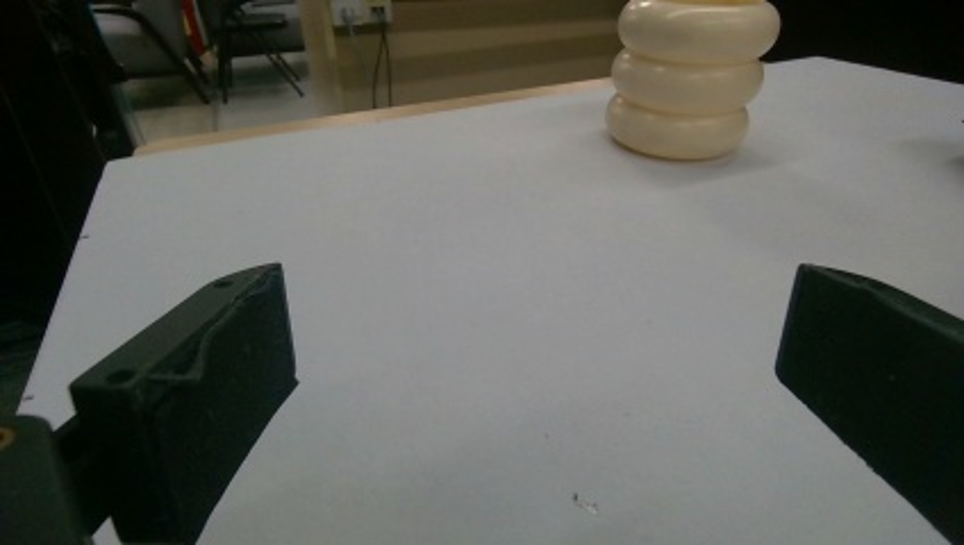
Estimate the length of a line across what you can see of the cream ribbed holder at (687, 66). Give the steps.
Physical size ≈ 9.9 cm
Opposite edges: (612, 79), (762, 79)
Apparent size = 762 − 612 = 150 px
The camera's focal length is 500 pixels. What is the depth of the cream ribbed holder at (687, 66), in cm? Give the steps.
Distance from the camera = focal length × physical size ÷ apparent size = 500 × 9.9 ÷ 150 = 33.0 cm
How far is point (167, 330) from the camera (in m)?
0.066
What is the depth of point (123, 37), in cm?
269.8
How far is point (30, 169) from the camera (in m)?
0.994
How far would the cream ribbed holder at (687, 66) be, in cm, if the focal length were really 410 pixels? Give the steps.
Distance from the camera = focal length × physical size ÷ apparent size = 410 × 9.9 ÷ 150 = 27.1 cm
